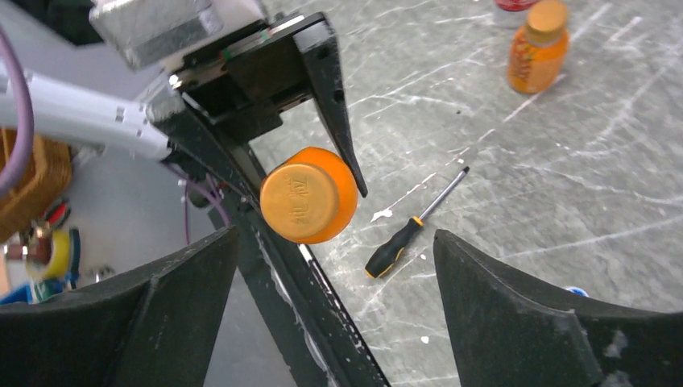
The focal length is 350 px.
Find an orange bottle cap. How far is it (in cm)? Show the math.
Pixel: (300, 197)
Edge pixels: (261, 201), (338, 201)
Size in the image = 338 - 261 = 77 px
Physical size ~ 3.9 cm
Depth = focal length * physical size / size in the image = 350 * 3.9 / 77 = 17.7 cm
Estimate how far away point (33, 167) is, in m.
0.780
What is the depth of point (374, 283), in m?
0.493
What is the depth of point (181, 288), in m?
0.100
